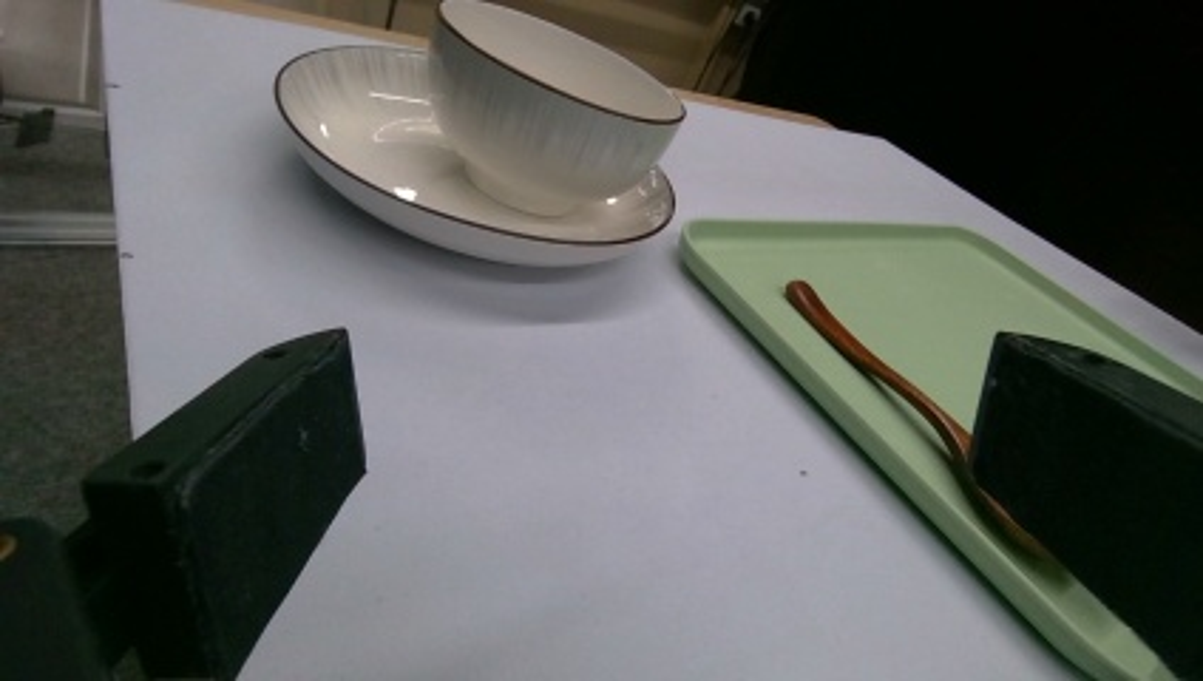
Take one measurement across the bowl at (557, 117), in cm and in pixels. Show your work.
Physical size ≈ 9.7 cm
Edge pixels: (430, 68), (649, 169)
Size in pixels = sqrt((649 - 430)^2 + (169 - 68)^2) = 241 px
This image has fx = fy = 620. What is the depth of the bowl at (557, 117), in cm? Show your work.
Depth = focal length * physical size / size in pixels = 620 * 9.7 / 241 = 25.0 cm
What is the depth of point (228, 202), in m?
0.24
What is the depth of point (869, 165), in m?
0.65
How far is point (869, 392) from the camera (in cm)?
28.3
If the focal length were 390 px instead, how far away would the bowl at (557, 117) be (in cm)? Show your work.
Depth = focal length * physical size / size in pixels = 390 * 9.7 / 241 = 15.7 cm
